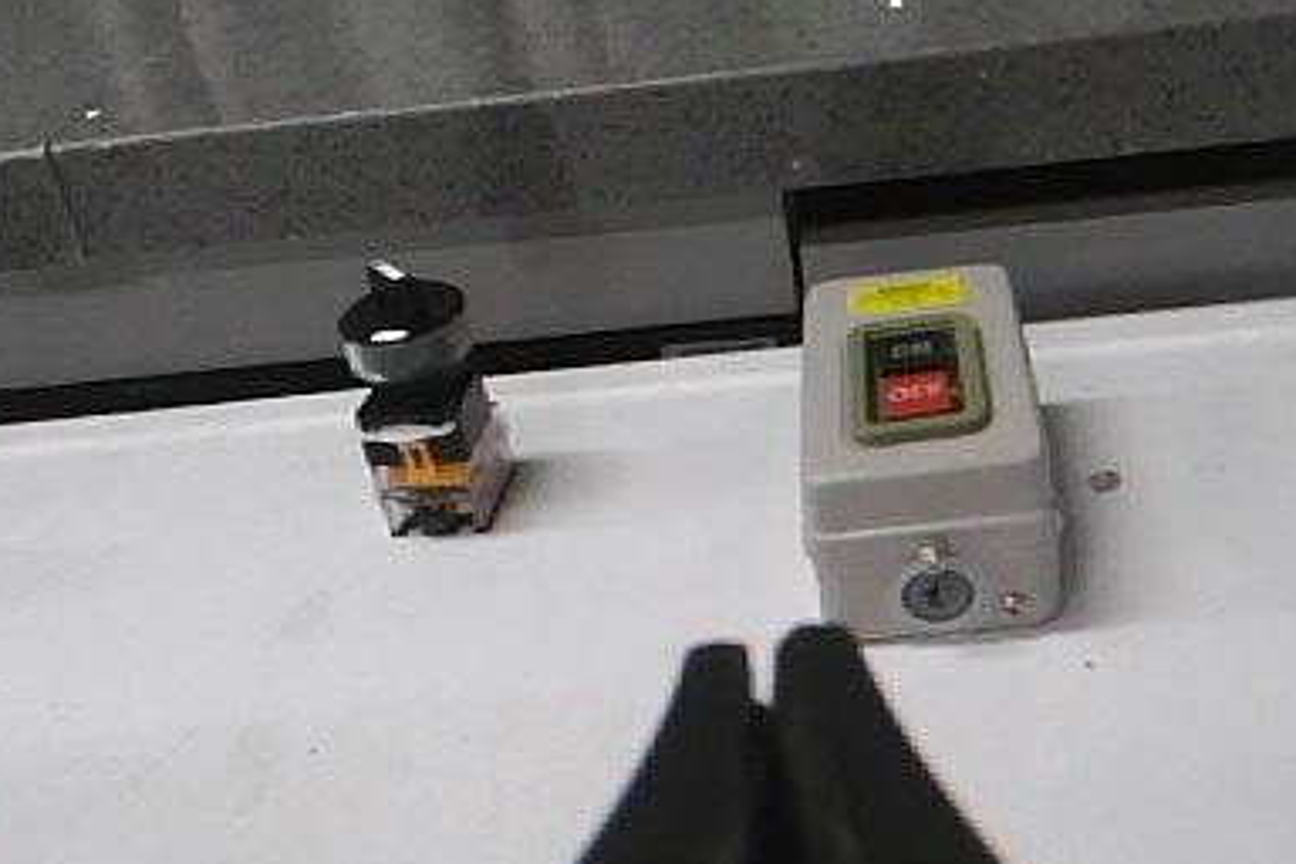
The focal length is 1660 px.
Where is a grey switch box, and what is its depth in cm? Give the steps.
Position in the image: (926, 464)
Endpoints: (801, 466), (1043, 443)
Span in pixels = sqrt((1043 - 801)^2 + (466 - 443)^2) = 243 px
True span: about 5.5 cm
Depth = focal length * true span / span in pixels = 1660 * 5.5 / 243 = 37.6 cm
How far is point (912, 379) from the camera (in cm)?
40.1
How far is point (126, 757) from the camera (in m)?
0.399
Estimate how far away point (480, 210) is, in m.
0.511
